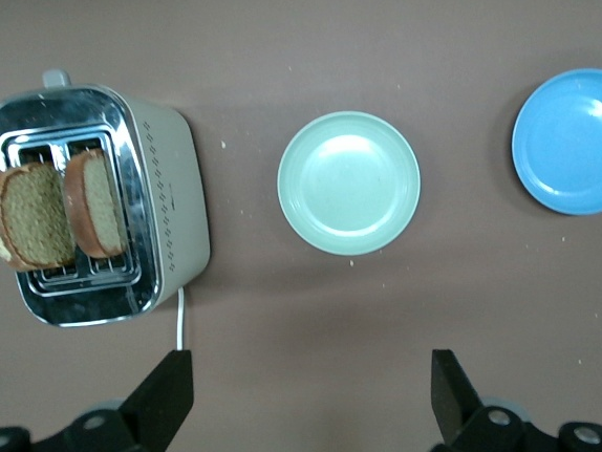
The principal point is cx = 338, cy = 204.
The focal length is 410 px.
- What translation, in cm, carries the fingertip point onto the slice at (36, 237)? Express it along the camera axes: x right, y down, z forward.
= (-28.9, -3.0, 23.4)
- State the position of the toaster relative to the fingertips of the gripper as x, y, z values in cm, with the camera axes being x right, y down, z forward.
= (-27.4, -14.5, 23.9)
